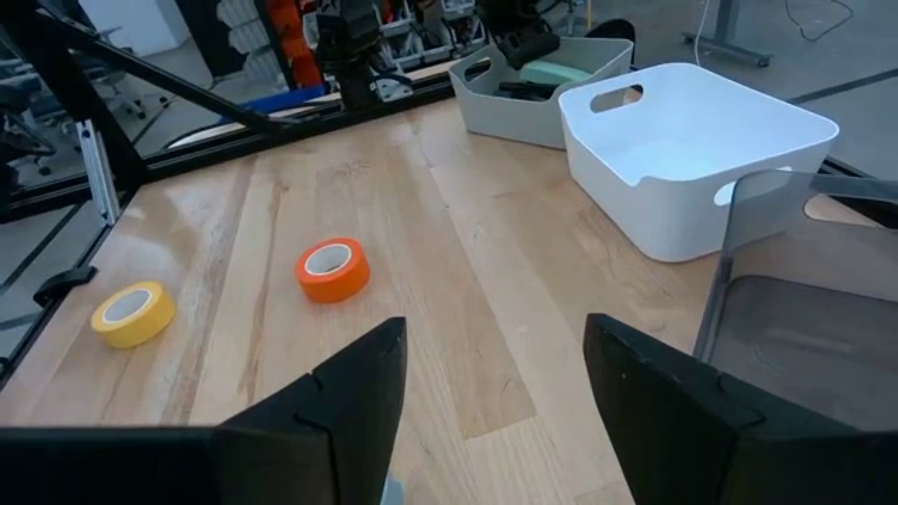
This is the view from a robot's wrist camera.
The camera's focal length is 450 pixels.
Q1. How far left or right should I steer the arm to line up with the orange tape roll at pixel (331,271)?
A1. 4.4 inches to the left

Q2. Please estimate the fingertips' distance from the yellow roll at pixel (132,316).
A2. 15.8 inches

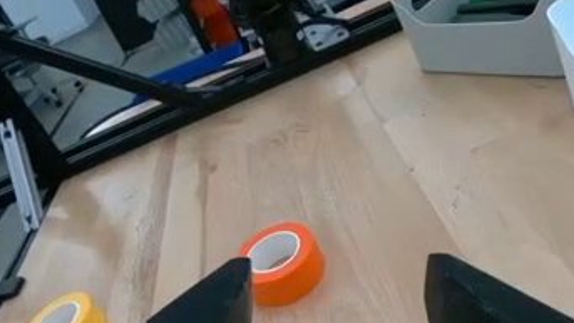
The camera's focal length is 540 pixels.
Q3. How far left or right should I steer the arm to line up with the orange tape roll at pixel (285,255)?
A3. 0.4 inches to the left

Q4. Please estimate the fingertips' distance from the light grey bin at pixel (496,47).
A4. 17.2 inches

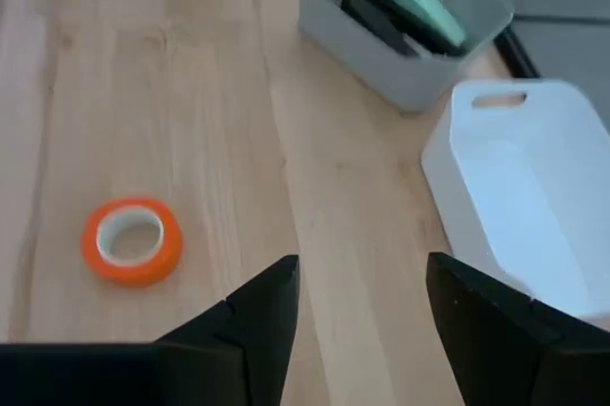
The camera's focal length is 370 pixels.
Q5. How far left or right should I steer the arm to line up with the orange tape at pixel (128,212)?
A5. 5.9 inches to the left

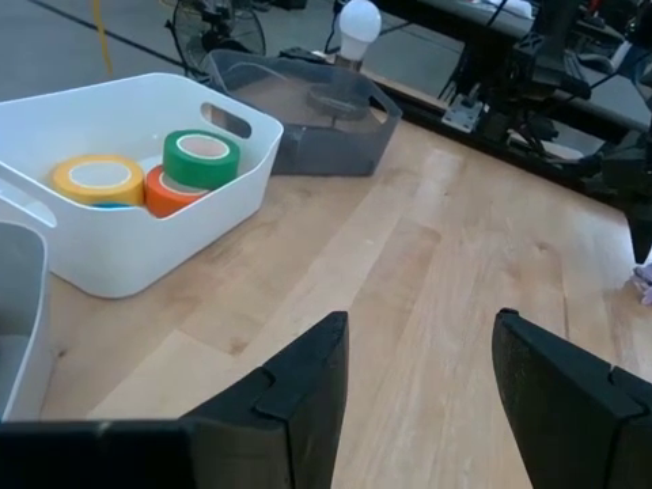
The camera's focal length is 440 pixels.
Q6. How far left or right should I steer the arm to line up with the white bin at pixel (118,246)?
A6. 6.5 inches to the left

